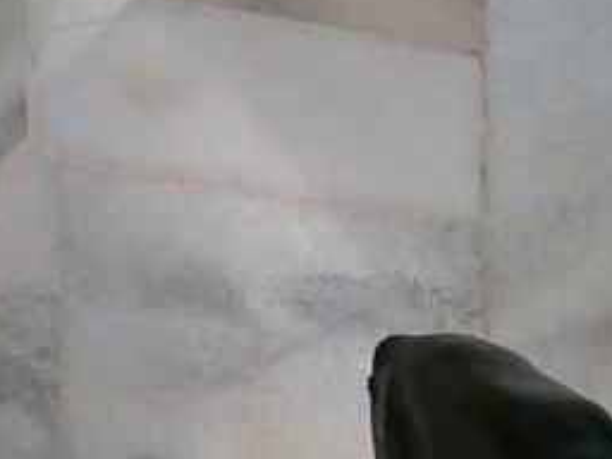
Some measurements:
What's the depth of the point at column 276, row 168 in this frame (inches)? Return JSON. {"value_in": 26.9}
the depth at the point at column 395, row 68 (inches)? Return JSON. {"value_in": 27.8}
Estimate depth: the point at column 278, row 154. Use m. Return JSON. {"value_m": 0.685}
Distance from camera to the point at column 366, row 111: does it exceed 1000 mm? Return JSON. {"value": false}
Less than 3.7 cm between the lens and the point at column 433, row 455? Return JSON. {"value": false}
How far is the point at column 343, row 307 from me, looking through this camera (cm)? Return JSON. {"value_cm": 68.0}
